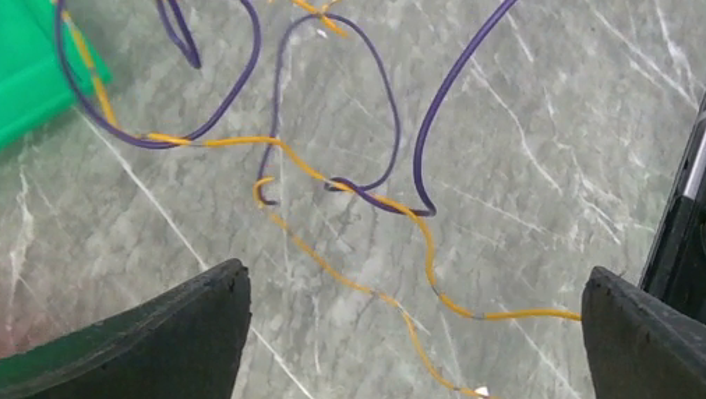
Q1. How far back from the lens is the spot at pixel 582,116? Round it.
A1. about 17 inches

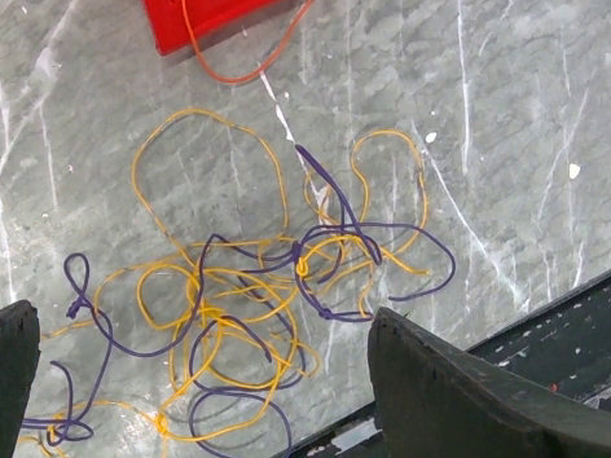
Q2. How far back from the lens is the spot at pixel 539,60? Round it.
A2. about 16 inches

